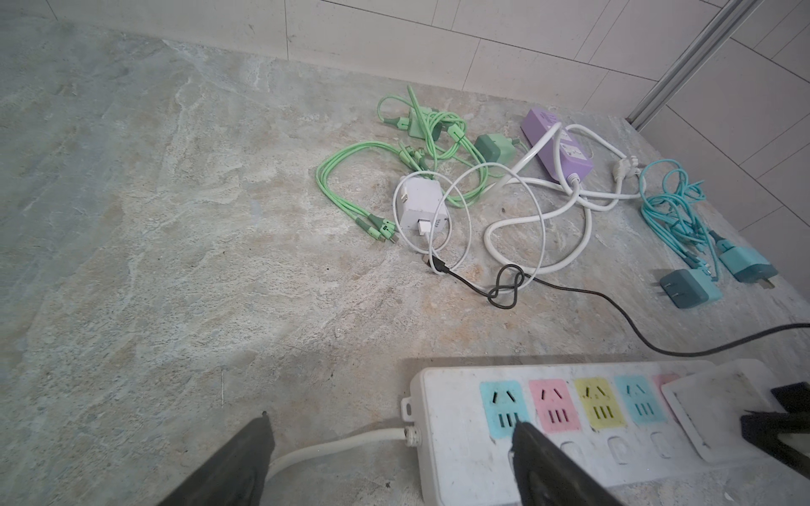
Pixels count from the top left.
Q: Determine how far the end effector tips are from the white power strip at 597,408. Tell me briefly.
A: 21.0 cm.
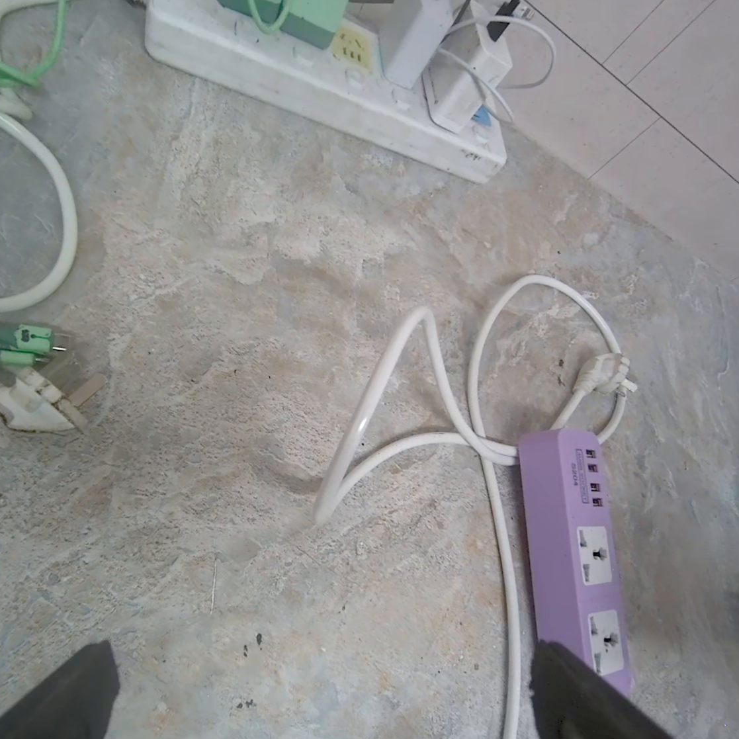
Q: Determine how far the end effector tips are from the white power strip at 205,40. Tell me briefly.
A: 34.1 cm.
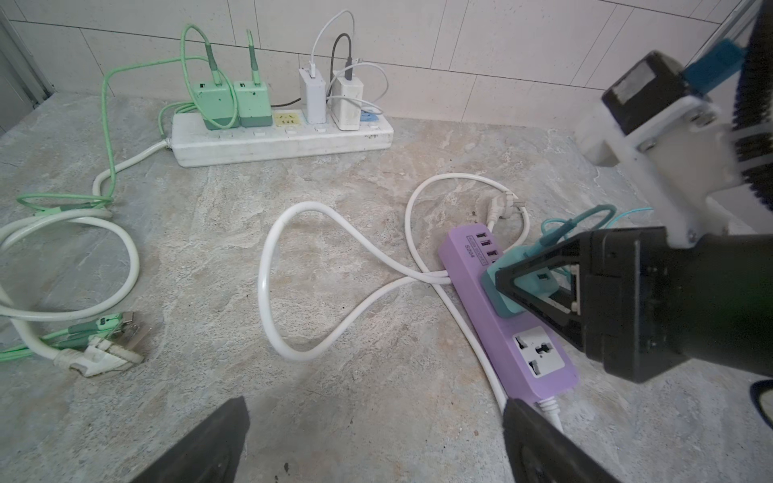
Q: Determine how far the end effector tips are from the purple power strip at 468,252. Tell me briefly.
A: 20.8 cm.
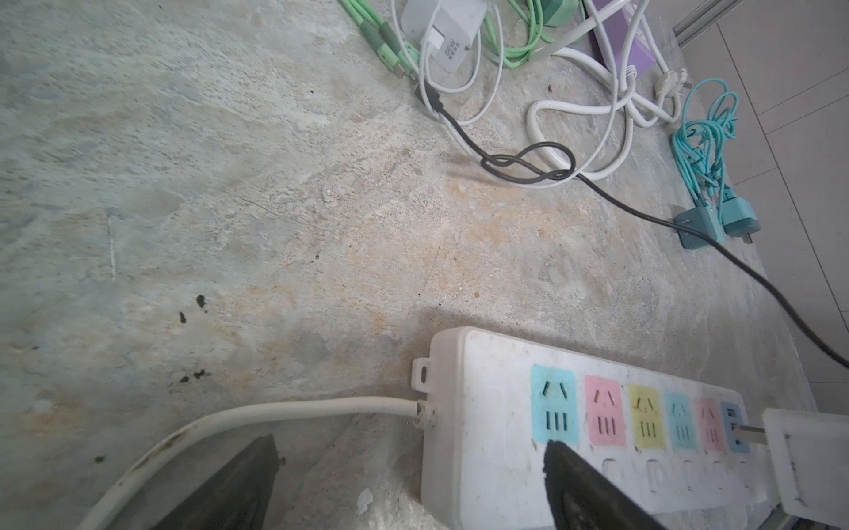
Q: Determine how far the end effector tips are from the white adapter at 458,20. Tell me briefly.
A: 24.2 cm.
